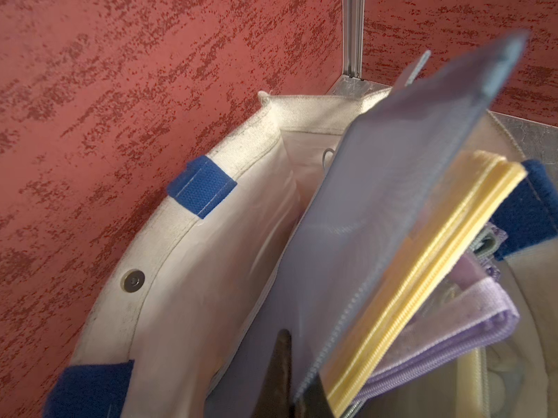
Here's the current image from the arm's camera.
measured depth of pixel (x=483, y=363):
3.9in
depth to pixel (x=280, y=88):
16.5in
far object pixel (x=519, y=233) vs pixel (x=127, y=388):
pixel (x=127, y=388)
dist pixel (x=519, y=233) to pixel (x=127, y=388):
9.2in
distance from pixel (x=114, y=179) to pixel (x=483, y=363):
13.3in
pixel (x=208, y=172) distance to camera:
7.1in
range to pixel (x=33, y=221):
9.2in
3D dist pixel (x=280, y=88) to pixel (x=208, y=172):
11.9in
